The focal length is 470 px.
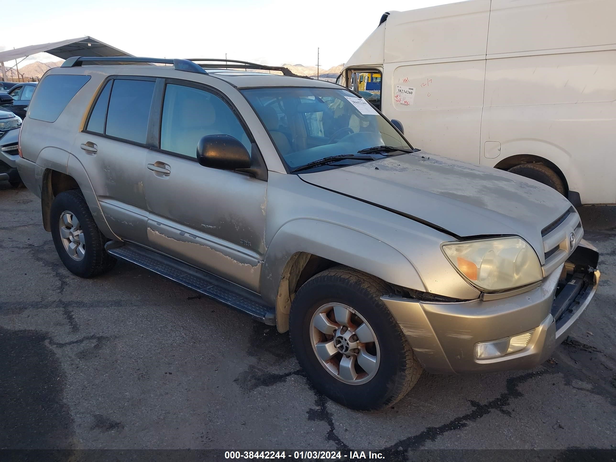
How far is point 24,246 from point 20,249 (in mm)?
78

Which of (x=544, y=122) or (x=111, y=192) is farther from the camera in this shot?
(x=544, y=122)

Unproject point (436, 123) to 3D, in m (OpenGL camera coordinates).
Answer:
(1.73, 1.45, -6.31)

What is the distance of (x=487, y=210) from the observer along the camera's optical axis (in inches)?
95.3

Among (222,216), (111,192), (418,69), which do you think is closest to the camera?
(222,216)

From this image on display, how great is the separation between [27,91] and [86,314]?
39.5ft

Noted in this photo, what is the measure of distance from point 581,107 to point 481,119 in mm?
1095

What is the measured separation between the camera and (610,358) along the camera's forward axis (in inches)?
122

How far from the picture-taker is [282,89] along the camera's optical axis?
10.9 ft

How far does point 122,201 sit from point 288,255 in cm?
171

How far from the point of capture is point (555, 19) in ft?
17.5

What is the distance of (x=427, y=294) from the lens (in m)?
2.20

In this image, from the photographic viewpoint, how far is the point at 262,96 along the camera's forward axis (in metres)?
3.11

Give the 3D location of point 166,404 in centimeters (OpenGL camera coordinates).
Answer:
(-80, -99, -267)

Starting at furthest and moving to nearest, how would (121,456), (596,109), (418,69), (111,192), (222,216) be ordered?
(418,69), (596,109), (111,192), (222,216), (121,456)

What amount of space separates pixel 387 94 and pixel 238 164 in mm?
4564

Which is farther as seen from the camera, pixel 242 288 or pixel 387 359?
pixel 242 288

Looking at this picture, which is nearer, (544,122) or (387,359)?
(387,359)

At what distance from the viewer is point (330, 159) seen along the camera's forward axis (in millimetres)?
2988

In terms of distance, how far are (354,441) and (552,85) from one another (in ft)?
16.0

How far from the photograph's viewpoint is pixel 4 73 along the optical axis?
26.6 meters

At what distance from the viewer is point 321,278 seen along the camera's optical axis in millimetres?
2512

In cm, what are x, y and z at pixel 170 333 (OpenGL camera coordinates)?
(-101, -75, -344)
